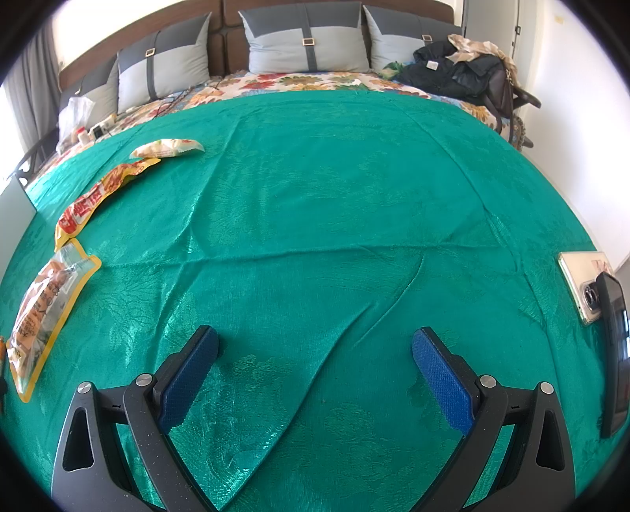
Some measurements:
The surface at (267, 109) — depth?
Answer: Close to 30 centimeters.
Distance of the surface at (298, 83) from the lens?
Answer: It's about 68 centimeters away.
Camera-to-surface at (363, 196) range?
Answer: 17 centimeters or so.
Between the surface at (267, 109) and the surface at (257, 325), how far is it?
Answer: Straight line: 32 centimeters.
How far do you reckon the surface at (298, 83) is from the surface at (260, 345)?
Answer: The distance is about 87 centimeters.
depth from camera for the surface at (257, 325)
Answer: Roughly 12 centimeters.
